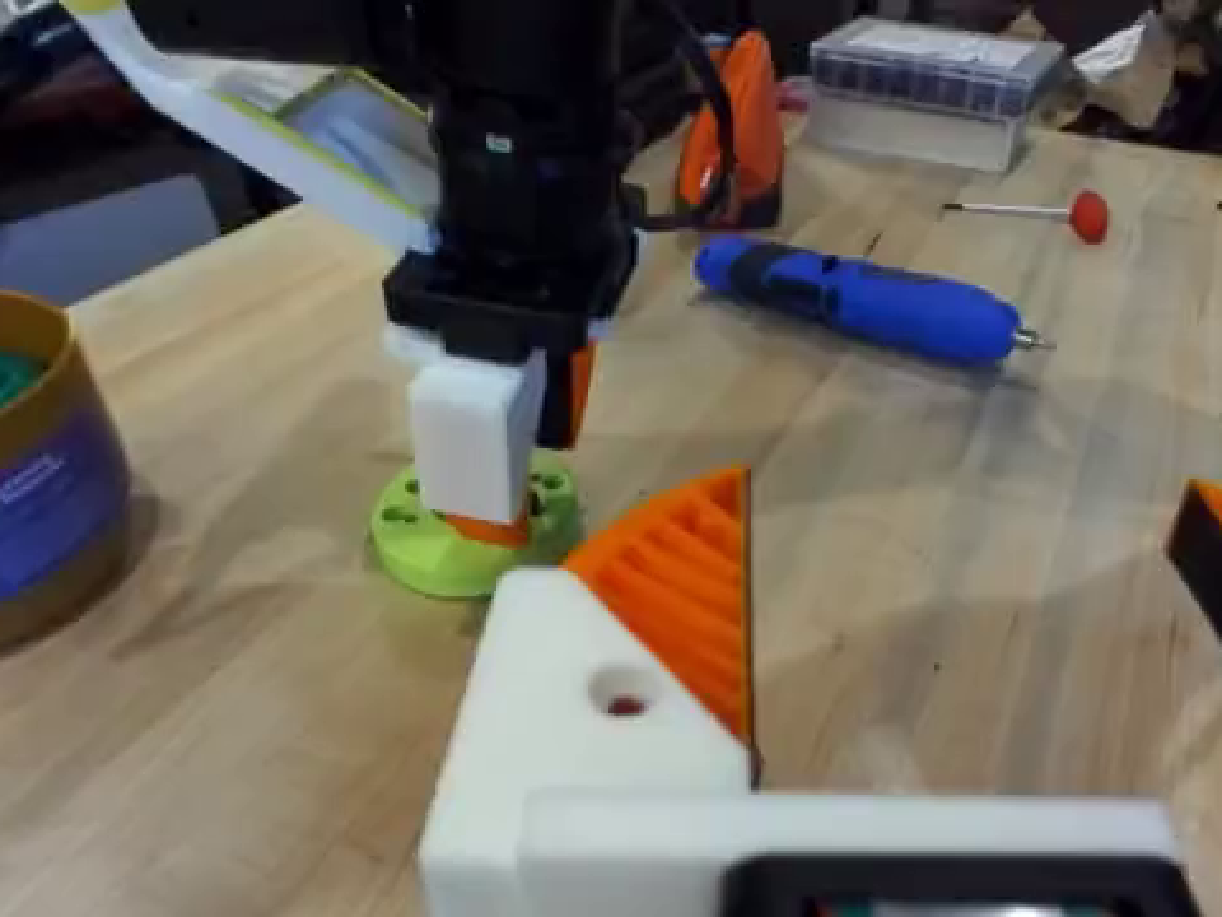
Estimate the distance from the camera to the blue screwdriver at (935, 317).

528 mm

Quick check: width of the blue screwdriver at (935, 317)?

45 mm

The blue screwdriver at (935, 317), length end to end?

227 mm

